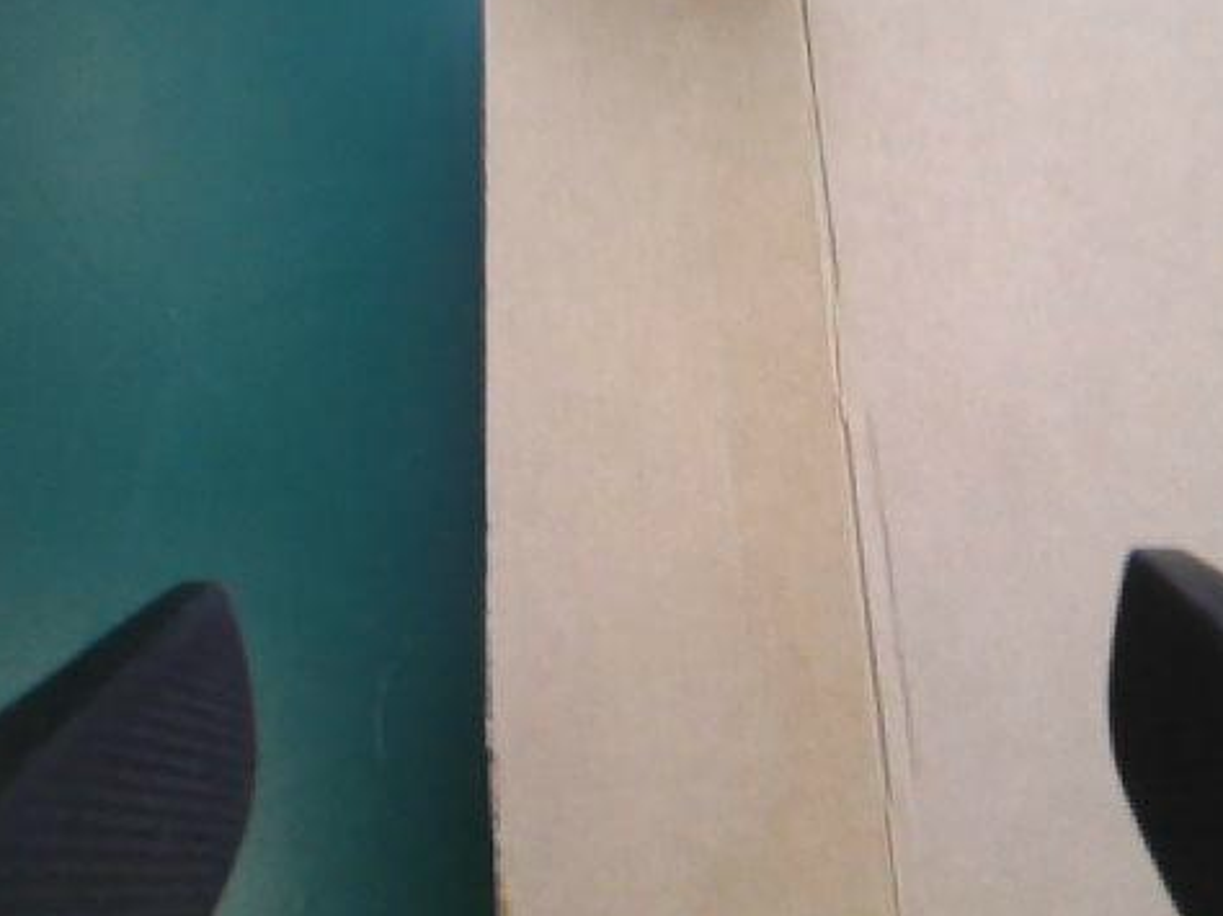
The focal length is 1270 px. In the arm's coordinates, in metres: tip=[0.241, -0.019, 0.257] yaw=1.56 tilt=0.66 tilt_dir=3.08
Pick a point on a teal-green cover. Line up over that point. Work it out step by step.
Teal-green cover: at (169, 1)
Spot straight below the gripper: (647, 688)
Offset right in the image: about -0.131 m
Offset up in the image: about 0.195 m
Image right, in the arm's axes = (cos(yaw), sin(yaw)) = (cos(1.56), sin(1.56)) = (0.011, 1.000)
Image up, in the arm's axes = (-sin(yaw), cos(yaw)) = (-1.000, 0.011)
Move = offset right * image right + offset up * image up = -0.131 * (0.011, 1.000) + 0.195 * (-1.000, 0.011) = (-0.196, -0.129) m
New position = tip + move = (0.241, -0.019) + (-0.196, -0.129) = (0.045, -0.148) m
Distance to move = sqrt((-0.196)^2 + (-0.129)^2) = 0.235 m
Lined up before the move (within 0.02 m)? 0.235 >= 0.02, so no
